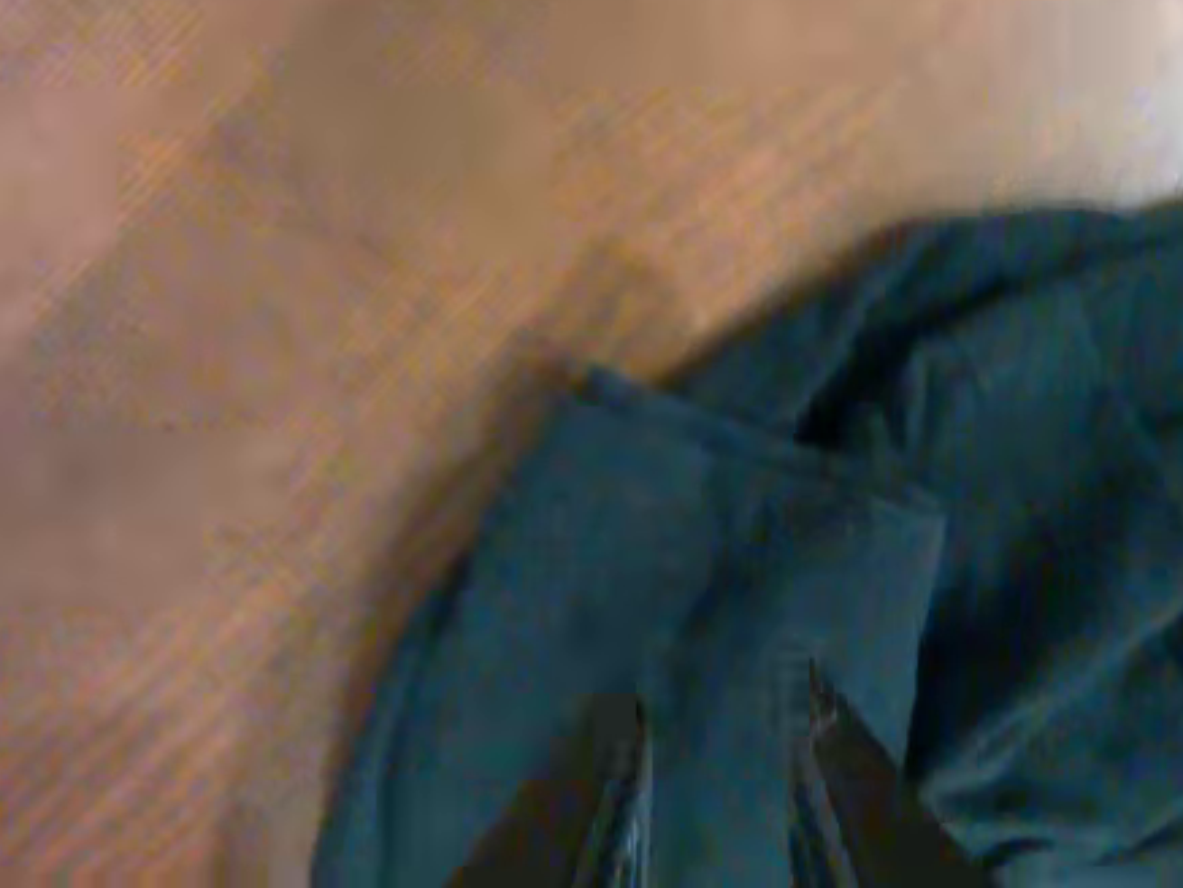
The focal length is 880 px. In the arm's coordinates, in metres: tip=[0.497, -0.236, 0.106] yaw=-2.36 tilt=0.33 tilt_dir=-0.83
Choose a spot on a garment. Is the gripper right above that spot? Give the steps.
Garment: pixel (1135, 480)
Going straight down, the gripper lands at: (714, 507)
Gap right in the picture ≈ 0.093 m
Gap up in the picture ≈ 0.005 m
Picture right, in the arm's axes = (cos(yaw), sin(yaw)) = (cos(-2.36), sin(-2.36)) = (-0.710, -0.704)
Picture up, in the arm's axes = (-sin(yaw), cos(yaw)) = (0.704, -0.710)
Move = gap right × picture right + gap up × picture up = 0.093 × (-0.710, -0.704) + 0.005 × (0.704, -0.710) = (-0.063, -0.069) m
New position = tip + move = (0.497, -0.236) + (-0.063, -0.069) = (0.434, -0.305) m
Length of the move = √((-0.063)² + (-0.069)²) = 0.093 m
Lined up (within 0.02 m)? 0.093 ≥ 0.02, so no
